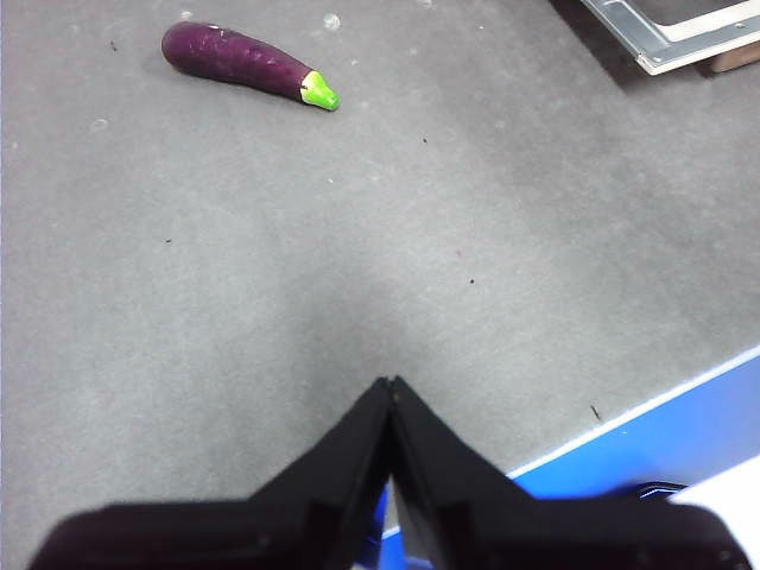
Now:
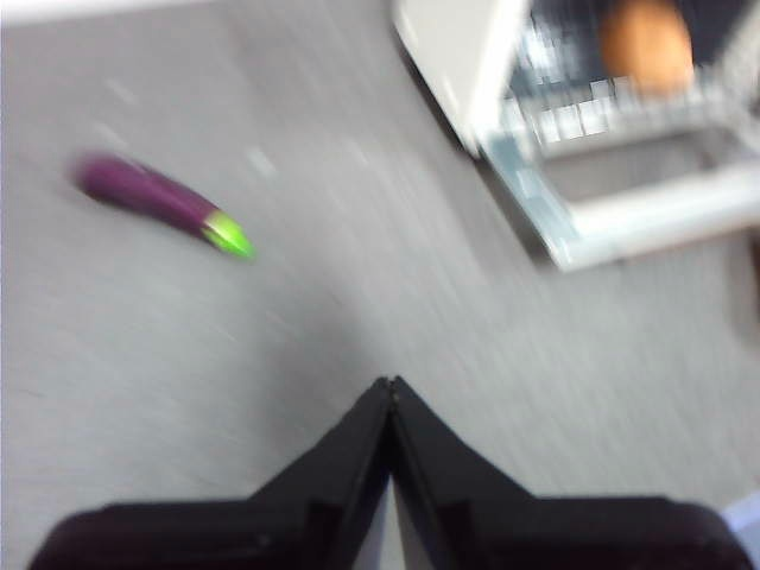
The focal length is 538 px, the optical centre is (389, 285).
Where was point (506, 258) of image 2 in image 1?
[592, 85]
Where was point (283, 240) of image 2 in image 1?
[367, 92]
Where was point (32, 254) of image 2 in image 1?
[141, 126]
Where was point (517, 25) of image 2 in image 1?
out of view
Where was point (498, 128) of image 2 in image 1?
out of view
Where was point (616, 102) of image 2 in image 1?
out of view
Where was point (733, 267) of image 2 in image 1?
out of view
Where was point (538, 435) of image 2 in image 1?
[637, 239]
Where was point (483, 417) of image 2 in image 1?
[582, 228]
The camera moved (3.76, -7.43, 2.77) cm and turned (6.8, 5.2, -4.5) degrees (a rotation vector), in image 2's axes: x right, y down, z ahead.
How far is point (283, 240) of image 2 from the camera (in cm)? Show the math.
Same point in image 1: (367, 92)
Lens distortion: small
Corrected for the turn = (367, 92) rotated by (-6.8, -5.2, 4.5) degrees = (332, 157)
Disparity in y = 157 - 240 = -83 px
Pixels from centre = 157 - 285 = -128 px
Depth = (focal length × move down - pixels from centre × move ahead) / disparity = (538 × (-7.43) - (-128) × 2.77) / (-83) = (-3997.34 - (-354.56)) / (-83) = -3642.78 / (-83) = 43.9 cm
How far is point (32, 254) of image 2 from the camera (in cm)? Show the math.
Same point in image 1: (141, 126)
Lens distortion: small
Corrected for the turn = (141, 126) rotated by (-6.8, -5.2, 4.5) degrees = (99, 167)
Disparity in y = 167 - 254 = -87 px
Pixels from centre = 167 - 285 = -118 px
Depth = (focal length × move down - pixels from centre × move ahead) / disparity = (538 × (-7.43) - (-118) × 2.77) / (-87) = (-3997.34 - (-326.86)) / (-87) = -3670.48 / (-87) = 42.2 cm
